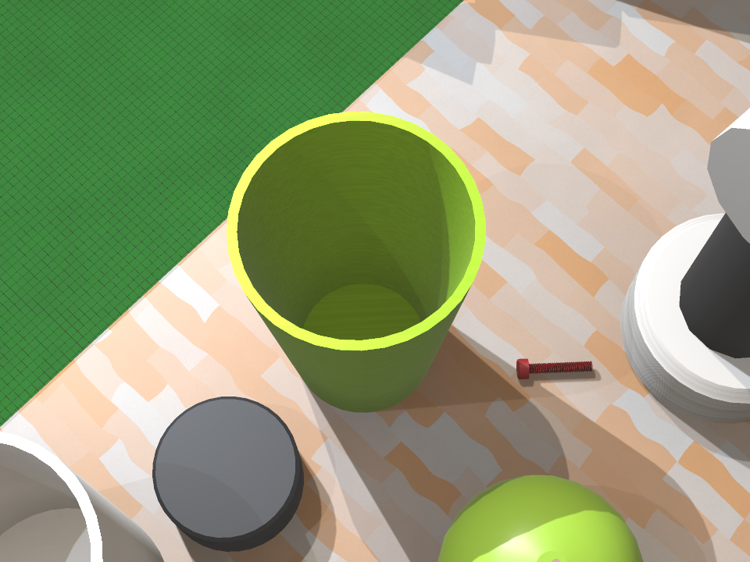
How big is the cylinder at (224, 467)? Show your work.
Real size ≈ 5.3 cm
Endpoints: (175, 418), (284, 527)
Apparent size = √((284 − 175)² + (527 − 418)²) = 154 px
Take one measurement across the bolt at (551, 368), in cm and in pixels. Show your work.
Real size ≈ 2.8 cm
Endpoints: (516, 368), (591, 368)
Apparent size = 591 − 516 = 75 px
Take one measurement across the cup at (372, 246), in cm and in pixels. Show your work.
Real size ≈ 7.4 cm
Endpoints: (262, 320), (473, 179)
Apparent size = √((473 − 262)² + (320 − 179)²) = 254 px
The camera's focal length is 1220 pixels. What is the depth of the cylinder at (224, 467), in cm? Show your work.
Depth = focal length × real size ÷ apparent size = 1220 × 5.3 ÷ 154 = 42.0 cm
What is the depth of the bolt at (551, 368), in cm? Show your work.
Depth = focal length × real size ÷ apparent size = 1220 × 2.8 ÷ 75 = 45.5 cm
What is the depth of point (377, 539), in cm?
43.1
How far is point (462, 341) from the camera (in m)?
0.457
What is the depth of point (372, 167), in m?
0.385
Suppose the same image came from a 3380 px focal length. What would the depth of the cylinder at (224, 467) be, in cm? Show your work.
Depth = focal length × real size ÷ apparent size = 3380 × 5.3 ÷ 154 = 116.3 cm
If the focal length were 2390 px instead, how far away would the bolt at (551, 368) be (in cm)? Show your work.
Depth = focal length × real size ÷ apparent size = 2390 × 2.8 ÷ 75 = 89.2 cm
